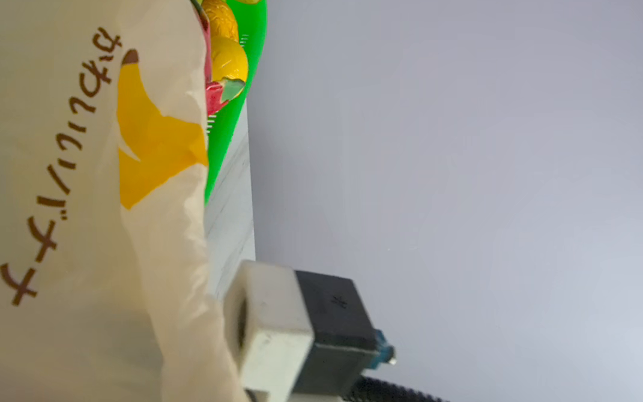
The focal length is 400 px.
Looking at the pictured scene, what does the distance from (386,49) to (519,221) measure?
0.339m

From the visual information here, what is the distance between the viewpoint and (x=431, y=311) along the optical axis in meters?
0.789

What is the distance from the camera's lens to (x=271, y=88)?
2.512ft

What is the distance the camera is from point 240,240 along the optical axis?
0.689 meters

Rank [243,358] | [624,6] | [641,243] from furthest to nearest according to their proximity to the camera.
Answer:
[641,243], [624,6], [243,358]

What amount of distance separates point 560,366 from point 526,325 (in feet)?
0.251

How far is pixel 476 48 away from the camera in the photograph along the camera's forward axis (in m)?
0.704

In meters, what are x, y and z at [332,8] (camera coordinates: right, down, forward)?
(0.014, -0.320, 0.725)

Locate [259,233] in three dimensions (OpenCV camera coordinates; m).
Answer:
(-0.132, 0.062, 0.821)

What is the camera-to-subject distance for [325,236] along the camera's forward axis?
798 millimetres

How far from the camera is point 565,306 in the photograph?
750 millimetres

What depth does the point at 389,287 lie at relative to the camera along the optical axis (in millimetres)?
794

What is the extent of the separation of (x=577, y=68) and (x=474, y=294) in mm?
363

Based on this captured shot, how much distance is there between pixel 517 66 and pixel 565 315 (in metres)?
0.378

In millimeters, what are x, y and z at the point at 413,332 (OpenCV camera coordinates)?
(157, 223, 800)

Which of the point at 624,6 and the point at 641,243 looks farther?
the point at 641,243

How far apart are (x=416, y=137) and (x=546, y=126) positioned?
185 mm

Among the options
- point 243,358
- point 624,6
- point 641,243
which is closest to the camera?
point 243,358

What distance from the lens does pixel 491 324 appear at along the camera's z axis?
77.5 centimetres

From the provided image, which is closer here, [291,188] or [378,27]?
[378,27]

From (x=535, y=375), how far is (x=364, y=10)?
2.111ft

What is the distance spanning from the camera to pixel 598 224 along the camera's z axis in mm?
722

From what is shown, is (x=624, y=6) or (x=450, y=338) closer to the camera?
(x=624, y=6)
